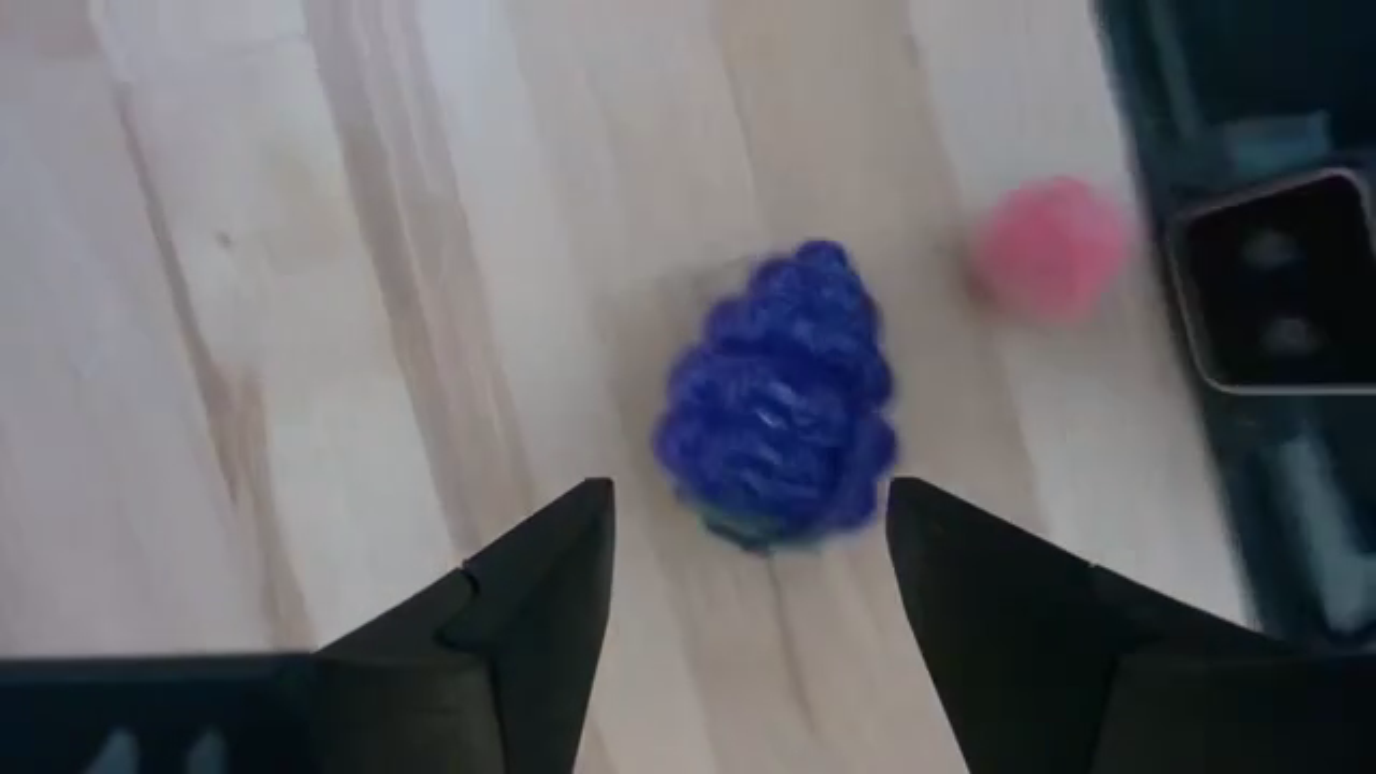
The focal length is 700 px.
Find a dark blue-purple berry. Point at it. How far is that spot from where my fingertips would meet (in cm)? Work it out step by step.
Where the fingertips would meet: pixel (758, 516), depth ~ 11.0 cm
Dark blue-purple berry: pixel (779, 418), depth ~ 12.6 cm
Ahead = object depth - fingertip depth = 12.6 - 11.0 = 1.6 cm
Right of the fingertips ~ 0.5 cm
Down from the fingertips ~ -1.5 cm
Straight-line distance = sqrt(ahead**2 + right**2 + down**2) = sqrt(1.6**2 + 0.5**2 + (-1.5)**2) = 2.2 cm
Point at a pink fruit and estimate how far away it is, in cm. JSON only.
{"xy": [1050, 244], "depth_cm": 14.4}
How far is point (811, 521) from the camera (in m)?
0.130
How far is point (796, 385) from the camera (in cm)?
12.7
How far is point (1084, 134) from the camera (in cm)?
16.7
